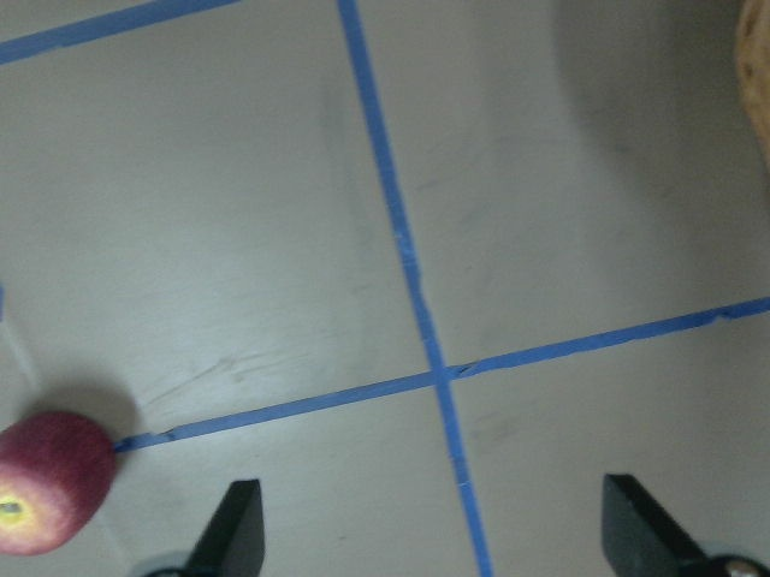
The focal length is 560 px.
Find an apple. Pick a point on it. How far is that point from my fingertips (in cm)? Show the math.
Where the fingertips would meet: at (428, 489), depth ≈ 16.0 cm
Apple: at (57, 456), depth ≈ 31.9 cm
Forward = object depth − fingertip depth = 31.9 − 16.0 = 15.9 cm
Right of the fingertips ≈ -20.1 cm
Down from the fingertips ≈ 3.8 cm
Total distance = √(forward² + right² + down²) = √(15.9² + (-20.1)² + 3.8²) = 25.9 cm
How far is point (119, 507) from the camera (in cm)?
38.2
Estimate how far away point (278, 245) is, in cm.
32.1
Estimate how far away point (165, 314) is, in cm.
33.4
